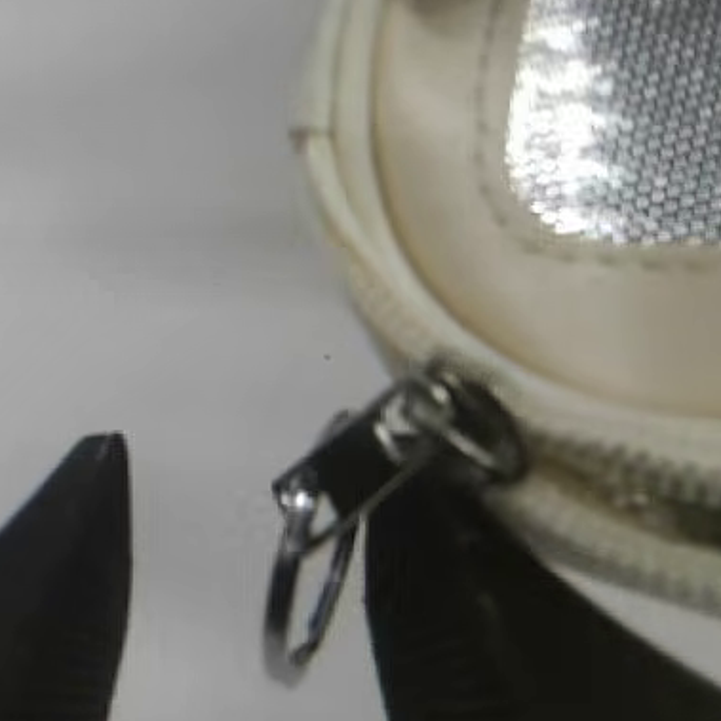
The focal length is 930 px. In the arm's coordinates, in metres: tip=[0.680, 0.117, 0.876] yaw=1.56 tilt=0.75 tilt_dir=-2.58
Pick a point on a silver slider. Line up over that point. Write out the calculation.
Silver slider: pixel (440, 417)
Going straight down, the gripper lands at: (458, 504)
Offset right in the picture ≈ 0.034 m
Offset up in the picture ≈ 0.011 m
Picture right, in the arm's axes = (cos(yaw), sin(yaw)) = (cos(1.56), sin(1.56)) = (0.011, 1.000)
Picture up, in the arm's axes = (-sin(yaw), cos(yaw)) = (-1.000, 0.011)
Move = offset right × picture right + offset up × picture up = 0.034 × (0.011, 1.000) + 0.011 × (-1.000, 0.011) = (-0.011, 0.034) m
Goal = tip + move = (0.680, 0.117) + (-0.011, 0.034) = (0.669, 0.151) m
Length of the move = √((-0.011)² + 0.034²) = 0.036 m
Lined up to begin with (within 0.02 m)? 0.036 ≥ 0.02, so no
